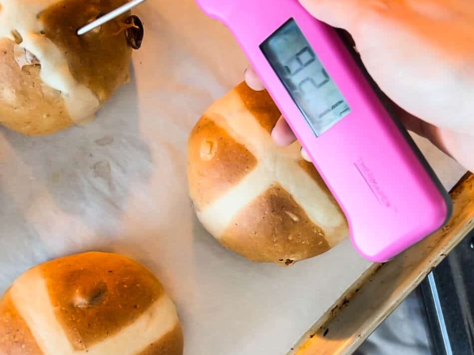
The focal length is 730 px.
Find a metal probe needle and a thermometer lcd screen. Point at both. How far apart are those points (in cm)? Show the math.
Metal probe needle: at (136, 1), depth ≈ 32.6 cm
Thermometer lcd screen: at (304, 77), depth ≈ 29.2 cm
Offset across the image ≈ 8.2 cm
Depth offset = 32.6 − 29.2 = 3.4 cm
Straight-line distance = √(offset across the image² + depth offset²) = √(8.2² + 3.4²) = 8.9 cm
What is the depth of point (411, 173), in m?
0.278
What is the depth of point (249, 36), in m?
0.298
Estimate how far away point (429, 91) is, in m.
0.276
